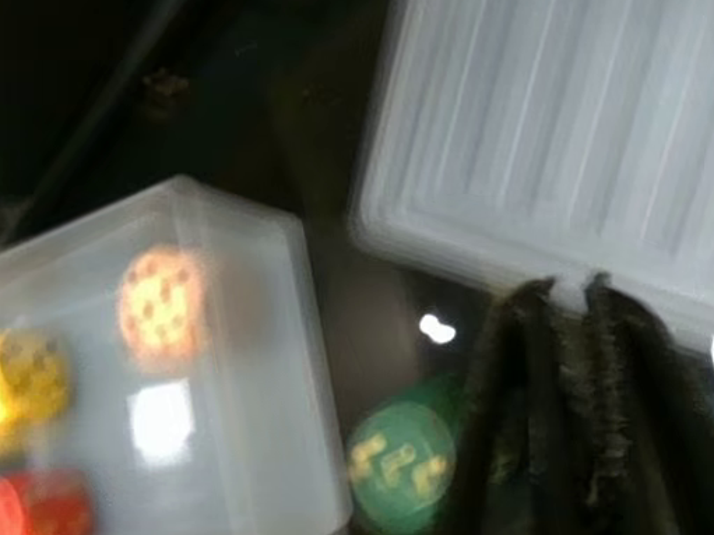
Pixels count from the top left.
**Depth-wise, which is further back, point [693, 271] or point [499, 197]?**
point [499, 197]

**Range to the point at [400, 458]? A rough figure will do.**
around 37 cm

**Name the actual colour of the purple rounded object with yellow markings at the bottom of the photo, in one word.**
Green

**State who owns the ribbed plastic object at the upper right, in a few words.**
Can't tell from the photo.

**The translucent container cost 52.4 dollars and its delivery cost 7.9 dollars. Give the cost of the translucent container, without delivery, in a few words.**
52.4 dollars

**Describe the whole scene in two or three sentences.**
A blurry view shows a translucent container on the left holding orange, yellow and red items, and a pale ribbed plastic object at the upper right. A green rounded object with yellow markings sits near the bottom, next to dark gripper fingers. The surface underneath is dark.

